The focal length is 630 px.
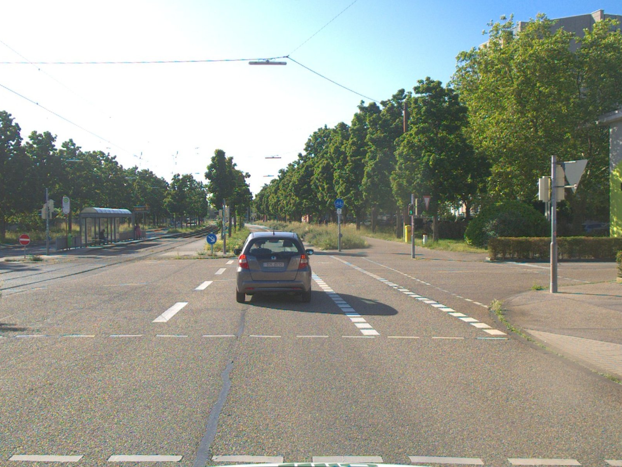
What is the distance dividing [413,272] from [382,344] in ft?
48.4

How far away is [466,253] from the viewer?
3587 centimetres

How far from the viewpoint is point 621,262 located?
768 inches

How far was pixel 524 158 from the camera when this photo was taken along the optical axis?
46035mm

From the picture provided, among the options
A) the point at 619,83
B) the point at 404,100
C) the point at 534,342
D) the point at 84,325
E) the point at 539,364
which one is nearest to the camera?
the point at 539,364

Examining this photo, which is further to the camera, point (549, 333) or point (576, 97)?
point (576, 97)

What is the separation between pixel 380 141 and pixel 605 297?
3980 centimetres

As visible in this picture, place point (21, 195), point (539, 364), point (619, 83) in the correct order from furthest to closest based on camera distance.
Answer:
1. point (21, 195)
2. point (619, 83)
3. point (539, 364)

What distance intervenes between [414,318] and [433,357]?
3644 mm

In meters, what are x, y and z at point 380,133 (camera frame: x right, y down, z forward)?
(6.04, -8.38, 55.15)

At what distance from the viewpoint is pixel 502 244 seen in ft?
105

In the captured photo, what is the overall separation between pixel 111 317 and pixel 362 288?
7.97 meters

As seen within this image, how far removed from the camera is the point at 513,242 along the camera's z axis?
105ft

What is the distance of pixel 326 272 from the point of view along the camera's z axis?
23.8 m

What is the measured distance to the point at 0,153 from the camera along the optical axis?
2519 inches

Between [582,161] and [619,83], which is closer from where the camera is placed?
[582,161]

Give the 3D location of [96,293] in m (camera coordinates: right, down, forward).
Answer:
(-5.50, 1.46, 16.00)

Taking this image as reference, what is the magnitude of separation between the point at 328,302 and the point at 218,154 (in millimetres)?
31133

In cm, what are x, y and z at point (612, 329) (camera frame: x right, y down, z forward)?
(480, 146, 1013)

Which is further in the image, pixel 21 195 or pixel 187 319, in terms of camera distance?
pixel 21 195

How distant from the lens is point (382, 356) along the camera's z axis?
8156 millimetres

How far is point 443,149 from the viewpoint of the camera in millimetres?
43981

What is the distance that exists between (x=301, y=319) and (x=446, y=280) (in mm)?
9634
